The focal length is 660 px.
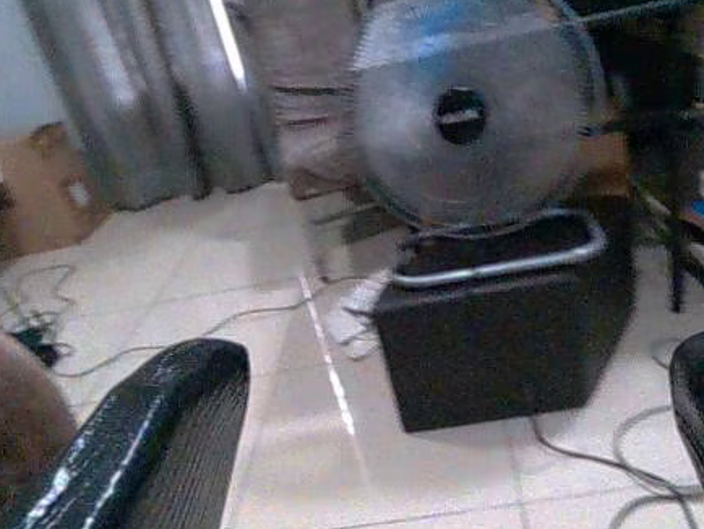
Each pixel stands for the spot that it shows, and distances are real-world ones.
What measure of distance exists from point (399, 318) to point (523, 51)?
0.48 meters

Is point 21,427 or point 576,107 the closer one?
point 21,427

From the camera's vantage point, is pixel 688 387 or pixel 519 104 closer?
pixel 688 387

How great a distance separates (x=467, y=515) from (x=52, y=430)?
2.121 ft

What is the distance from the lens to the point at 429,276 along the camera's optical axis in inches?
45.72

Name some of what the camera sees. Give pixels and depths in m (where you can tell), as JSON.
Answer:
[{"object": "black box", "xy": [513, 318]}, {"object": "standing fan", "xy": [474, 117], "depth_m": 1.049}]

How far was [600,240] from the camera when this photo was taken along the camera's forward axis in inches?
43.97

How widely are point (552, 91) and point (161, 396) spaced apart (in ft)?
3.46

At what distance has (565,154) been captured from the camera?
106.0 cm

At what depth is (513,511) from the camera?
106.4 centimetres

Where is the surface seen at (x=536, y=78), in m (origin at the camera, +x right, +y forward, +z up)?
(0.288, 1.036, 0.290)

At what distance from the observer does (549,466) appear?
1.12 meters

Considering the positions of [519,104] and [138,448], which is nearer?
[138,448]

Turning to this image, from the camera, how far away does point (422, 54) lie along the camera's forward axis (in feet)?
3.53

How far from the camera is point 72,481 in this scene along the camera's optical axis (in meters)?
0.07

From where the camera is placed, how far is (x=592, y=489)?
1.06m

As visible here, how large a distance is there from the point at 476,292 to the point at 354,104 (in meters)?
0.38

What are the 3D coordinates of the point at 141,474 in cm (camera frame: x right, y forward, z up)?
(-2.1, 6.7, -2.1)
